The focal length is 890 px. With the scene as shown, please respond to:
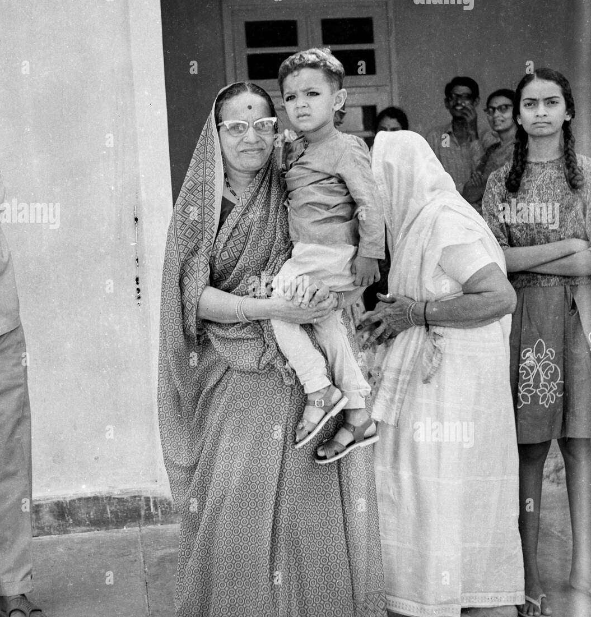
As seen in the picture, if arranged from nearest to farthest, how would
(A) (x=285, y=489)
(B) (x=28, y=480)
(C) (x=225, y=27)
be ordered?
1. (A) (x=285, y=489)
2. (B) (x=28, y=480)
3. (C) (x=225, y=27)

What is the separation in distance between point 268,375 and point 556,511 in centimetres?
206

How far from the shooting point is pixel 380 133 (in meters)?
3.03

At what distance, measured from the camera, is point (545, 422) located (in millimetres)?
3223

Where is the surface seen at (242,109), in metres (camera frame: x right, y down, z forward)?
(-0.16, -0.60, 2.67)

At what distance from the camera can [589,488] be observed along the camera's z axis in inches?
129

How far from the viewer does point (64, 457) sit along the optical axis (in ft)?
13.3

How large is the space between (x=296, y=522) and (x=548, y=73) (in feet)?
5.85

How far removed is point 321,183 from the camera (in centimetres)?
268

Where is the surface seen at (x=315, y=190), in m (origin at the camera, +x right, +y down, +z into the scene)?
(0.06, -0.35, 2.67)

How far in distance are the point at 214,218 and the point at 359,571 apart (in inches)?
47.2

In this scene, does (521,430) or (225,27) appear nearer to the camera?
(521,430)

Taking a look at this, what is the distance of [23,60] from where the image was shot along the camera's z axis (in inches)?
152

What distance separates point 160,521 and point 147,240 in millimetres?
1303

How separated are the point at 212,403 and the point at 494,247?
1063 mm

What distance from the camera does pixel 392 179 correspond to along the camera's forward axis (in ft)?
9.78

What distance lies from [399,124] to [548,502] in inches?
76.2

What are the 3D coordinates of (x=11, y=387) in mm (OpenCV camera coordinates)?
(-1027, 287, 3204)

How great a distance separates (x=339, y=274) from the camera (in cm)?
273

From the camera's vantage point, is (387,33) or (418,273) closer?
(418,273)

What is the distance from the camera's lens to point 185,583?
2878 mm

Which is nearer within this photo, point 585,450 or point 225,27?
point 585,450

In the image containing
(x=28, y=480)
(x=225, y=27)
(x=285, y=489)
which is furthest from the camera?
(x=225, y=27)
